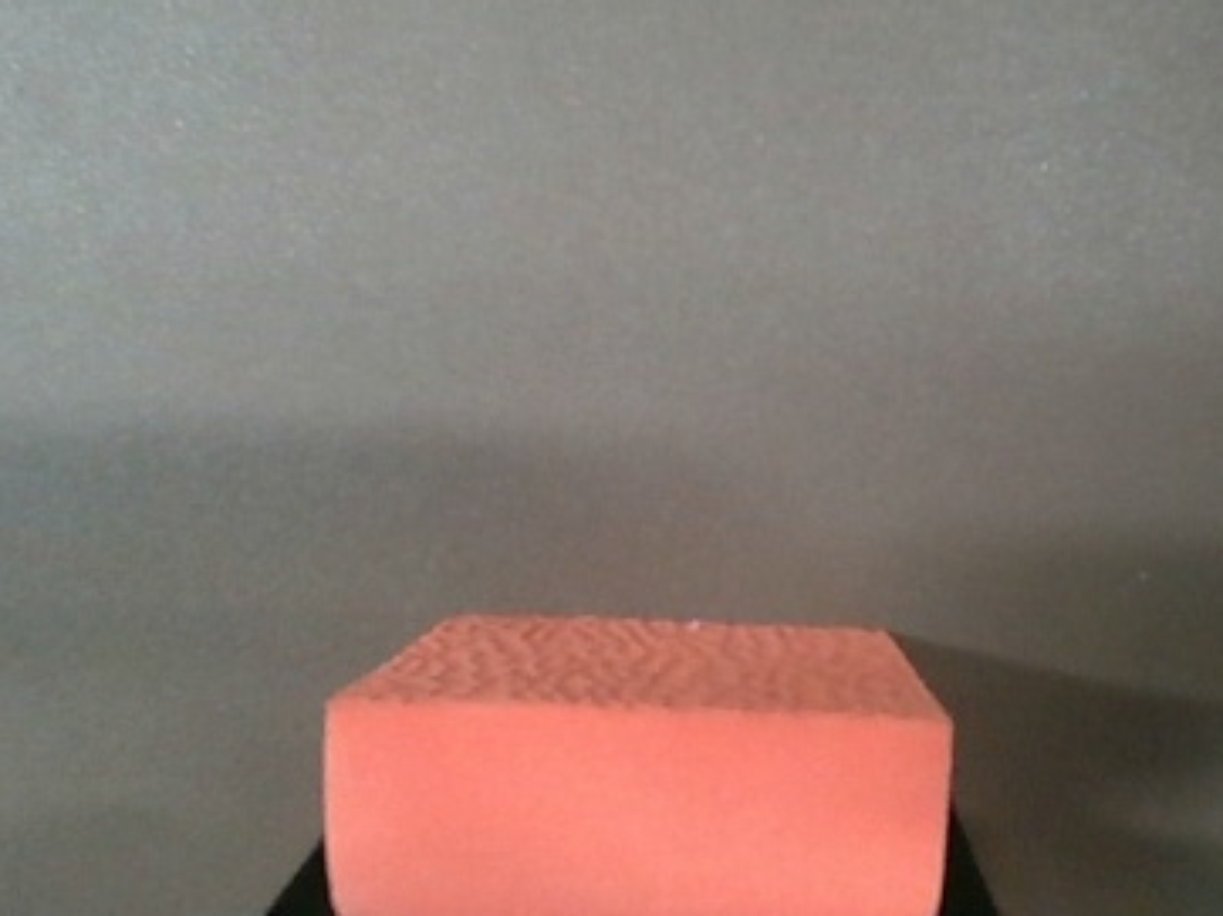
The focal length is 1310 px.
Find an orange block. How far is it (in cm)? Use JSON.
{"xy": [640, 850], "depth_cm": 12.2}
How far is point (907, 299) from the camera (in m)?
0.17
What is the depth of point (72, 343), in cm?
17.8
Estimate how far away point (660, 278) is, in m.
0.18
